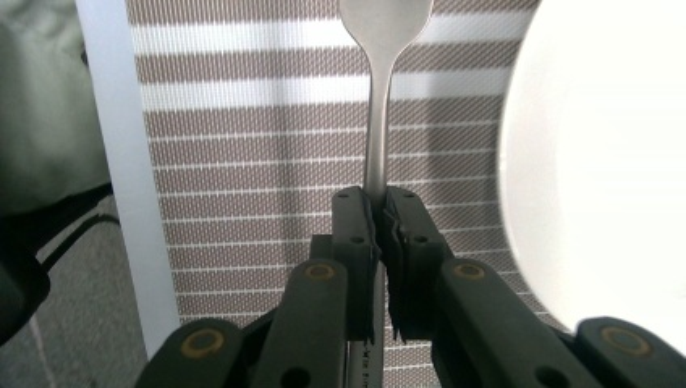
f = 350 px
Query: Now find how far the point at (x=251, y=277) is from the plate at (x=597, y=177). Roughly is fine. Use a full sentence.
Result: In the real scene, the plate at (x=597, y=177) and the point at (x=251, y=277) are separated by 7 inches, point to point.
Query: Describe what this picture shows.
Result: A black gripper is closed around the handle of a metal utensil over a striped brown and white placemat, with part of a white dish at the right.
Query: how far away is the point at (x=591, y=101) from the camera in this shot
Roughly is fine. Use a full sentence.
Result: The camera sees the point at (x=591, y=101) at a depth of 6 inches.
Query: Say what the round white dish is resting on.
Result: The white dish is on a striped placemat.
